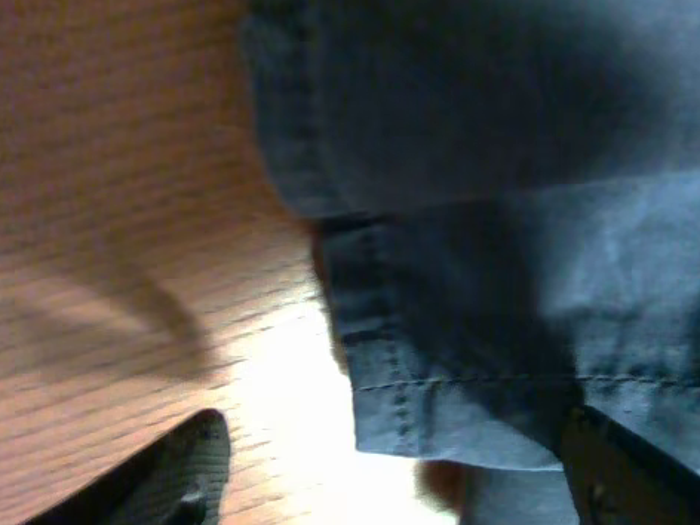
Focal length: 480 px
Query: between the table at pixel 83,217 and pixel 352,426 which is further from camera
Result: pixel 352,426
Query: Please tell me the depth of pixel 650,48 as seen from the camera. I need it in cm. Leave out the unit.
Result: 8.7
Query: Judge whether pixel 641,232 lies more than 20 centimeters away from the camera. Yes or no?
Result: no
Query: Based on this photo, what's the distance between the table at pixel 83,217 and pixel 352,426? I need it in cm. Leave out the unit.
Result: 7.6
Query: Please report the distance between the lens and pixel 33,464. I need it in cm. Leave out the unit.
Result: 11.2
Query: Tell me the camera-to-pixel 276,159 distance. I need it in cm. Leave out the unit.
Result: 9.7
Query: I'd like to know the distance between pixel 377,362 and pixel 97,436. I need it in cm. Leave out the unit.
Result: 6.4
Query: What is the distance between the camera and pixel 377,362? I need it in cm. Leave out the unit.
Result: 11.0
